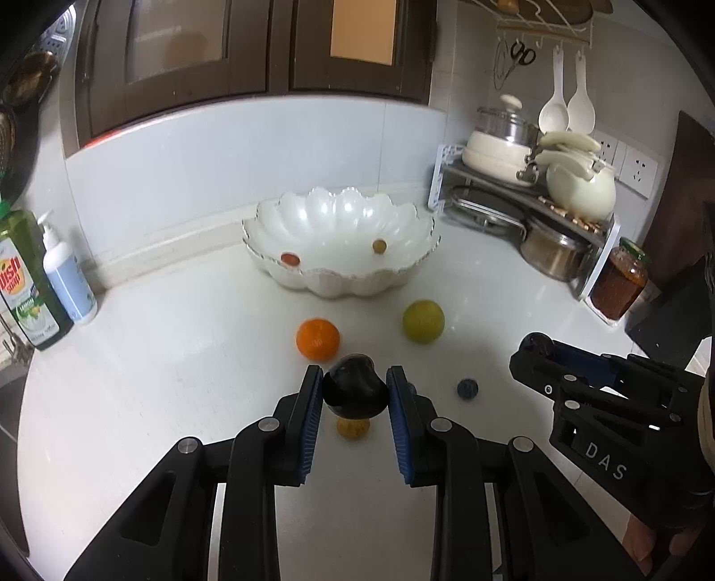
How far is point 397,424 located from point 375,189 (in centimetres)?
56.3

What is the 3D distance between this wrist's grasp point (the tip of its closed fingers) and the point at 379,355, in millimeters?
166

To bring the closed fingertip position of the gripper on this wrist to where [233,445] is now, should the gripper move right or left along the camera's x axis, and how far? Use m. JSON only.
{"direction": "left", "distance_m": 0.034}

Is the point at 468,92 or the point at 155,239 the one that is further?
the point at 468,92

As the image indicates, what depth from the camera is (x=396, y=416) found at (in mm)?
88

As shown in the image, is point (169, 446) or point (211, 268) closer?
point (169, 446)

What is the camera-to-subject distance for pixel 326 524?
0.160 metres

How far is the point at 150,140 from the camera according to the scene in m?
0.275

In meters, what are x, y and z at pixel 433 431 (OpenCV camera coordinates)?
(0.023, 0.037, 0.072)

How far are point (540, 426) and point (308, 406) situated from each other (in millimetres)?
272

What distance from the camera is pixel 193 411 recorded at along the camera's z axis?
8.68 inches

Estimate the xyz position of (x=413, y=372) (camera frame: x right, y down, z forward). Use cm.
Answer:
(6.1, 7.2, 27.8)

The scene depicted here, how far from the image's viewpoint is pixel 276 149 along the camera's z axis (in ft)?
1.328

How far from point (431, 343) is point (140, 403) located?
33.7 cm

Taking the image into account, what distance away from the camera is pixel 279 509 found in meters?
0.165

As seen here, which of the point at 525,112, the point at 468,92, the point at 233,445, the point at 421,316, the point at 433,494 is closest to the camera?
the point at 233,445

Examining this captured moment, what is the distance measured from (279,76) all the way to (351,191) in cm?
27.6

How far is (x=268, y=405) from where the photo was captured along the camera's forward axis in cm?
23.8

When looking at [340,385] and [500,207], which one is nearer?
[340,385]

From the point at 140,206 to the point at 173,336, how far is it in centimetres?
23.7

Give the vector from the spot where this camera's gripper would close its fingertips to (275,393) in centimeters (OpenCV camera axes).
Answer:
(-7.7, 5.3, 11.8)

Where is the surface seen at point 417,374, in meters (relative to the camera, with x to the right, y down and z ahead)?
(0.065, 0.075, 0.276)

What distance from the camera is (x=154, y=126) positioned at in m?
0.265

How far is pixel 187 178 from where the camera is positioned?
13.83 inches

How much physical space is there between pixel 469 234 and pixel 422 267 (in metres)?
0.206

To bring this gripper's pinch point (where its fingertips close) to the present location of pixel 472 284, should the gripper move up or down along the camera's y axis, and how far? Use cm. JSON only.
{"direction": "up", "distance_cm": 6.4}

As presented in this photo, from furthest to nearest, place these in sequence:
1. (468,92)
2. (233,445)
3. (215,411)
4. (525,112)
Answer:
(468,92), (525,112), (215,411), (233,445)
